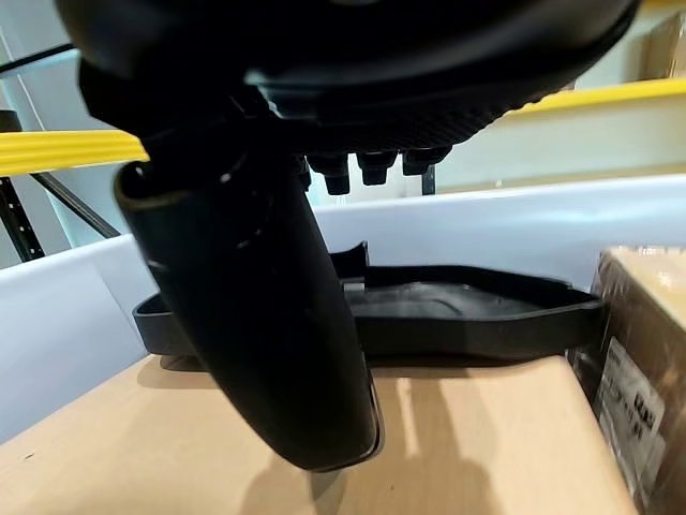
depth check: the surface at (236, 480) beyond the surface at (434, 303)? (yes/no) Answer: No
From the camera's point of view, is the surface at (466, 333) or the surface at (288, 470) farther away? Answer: The surface at (466, 333)
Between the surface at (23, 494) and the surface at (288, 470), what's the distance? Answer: 0.100 metres
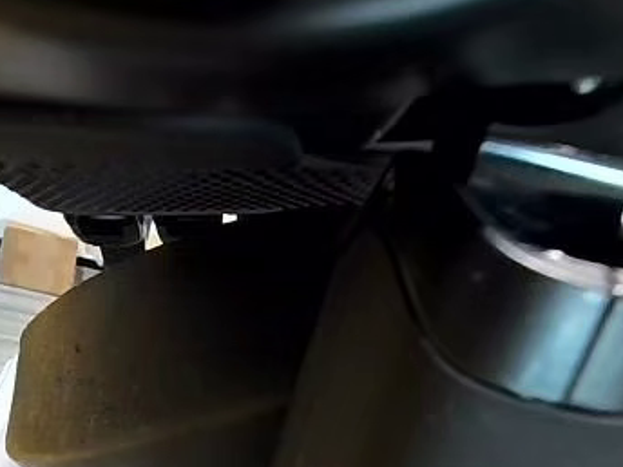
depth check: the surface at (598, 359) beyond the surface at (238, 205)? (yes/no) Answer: No
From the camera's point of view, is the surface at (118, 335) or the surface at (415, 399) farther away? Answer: The surface at (118, 335)
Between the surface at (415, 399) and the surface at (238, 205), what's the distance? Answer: 0.040 metres
